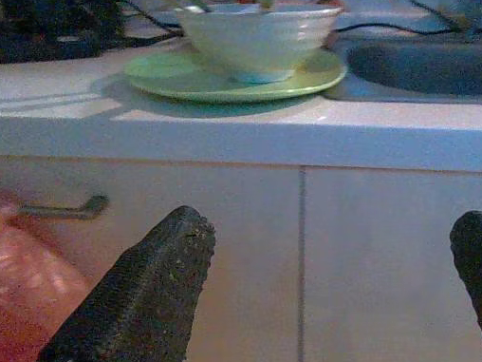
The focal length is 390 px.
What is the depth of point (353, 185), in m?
0.325
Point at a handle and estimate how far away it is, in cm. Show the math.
Position in the image: (96, 204)
Opposite edges: (32, 216), (106, 205)
Size in the image = √((106 − 32)² + (216 − 205)²) = 75 px
True size ≈ 7.0 cm
Depth = focal length × true size ÷ size in the image = 390 × 7.0 ÷ 75 = 36.4 cm
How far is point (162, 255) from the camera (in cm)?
7.7
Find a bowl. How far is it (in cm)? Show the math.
Position in the image: (261, 47)
Opposite edges: (259, 8), (259, 82)
Size in the image = 82 − 8 = 74 px
True size ≈ 6.7 cm
Depth = focal length × true size ÷ size in the image = 390 × 6.7 ÷ 74 = 35.3 cm
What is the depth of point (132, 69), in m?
0.399
